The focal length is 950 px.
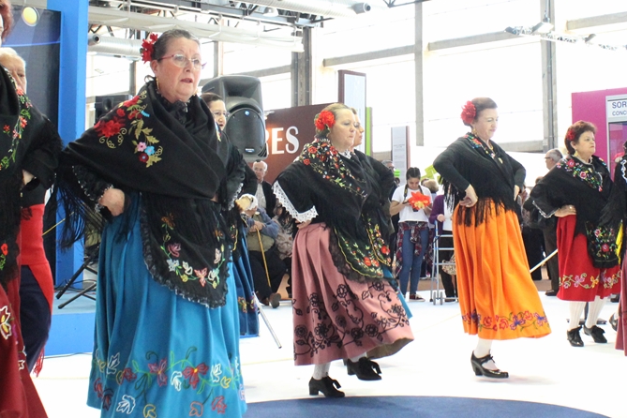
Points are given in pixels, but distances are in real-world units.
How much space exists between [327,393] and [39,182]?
2.25 m

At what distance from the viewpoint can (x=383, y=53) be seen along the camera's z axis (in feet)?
61.7

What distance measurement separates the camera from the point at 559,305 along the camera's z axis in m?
9.14

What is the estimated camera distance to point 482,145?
5.12m

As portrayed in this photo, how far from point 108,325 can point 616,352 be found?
3.91 metres

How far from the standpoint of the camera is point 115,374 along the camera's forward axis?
9.27ft

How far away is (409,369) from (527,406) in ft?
4.13

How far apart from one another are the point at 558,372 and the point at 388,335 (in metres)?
1.27

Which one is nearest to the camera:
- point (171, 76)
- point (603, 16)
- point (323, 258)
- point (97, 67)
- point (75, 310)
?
point (171, 76)

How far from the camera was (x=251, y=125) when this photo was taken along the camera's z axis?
343 inches

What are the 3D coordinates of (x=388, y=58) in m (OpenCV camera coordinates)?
(1.50, -3.00, 18.87)

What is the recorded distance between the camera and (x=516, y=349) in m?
6.15

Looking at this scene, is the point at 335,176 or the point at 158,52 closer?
the point at 158,52

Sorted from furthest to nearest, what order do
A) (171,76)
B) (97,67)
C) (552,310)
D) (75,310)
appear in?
(97,67) > (552,310) > (75,310) > (171,76)

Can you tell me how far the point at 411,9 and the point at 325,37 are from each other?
234 centimetres

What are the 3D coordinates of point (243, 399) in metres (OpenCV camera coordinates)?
(-0.21, 0.58, 2.91)

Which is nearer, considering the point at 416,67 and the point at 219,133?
the point at 219,133

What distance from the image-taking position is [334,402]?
443 centimetres

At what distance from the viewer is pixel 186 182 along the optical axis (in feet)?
9.20

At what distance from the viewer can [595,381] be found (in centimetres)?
485

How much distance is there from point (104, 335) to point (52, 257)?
353 centimetres

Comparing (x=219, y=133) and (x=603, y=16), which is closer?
(x=219, y=133)

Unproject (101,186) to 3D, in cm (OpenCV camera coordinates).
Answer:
(-63, -7, 282)
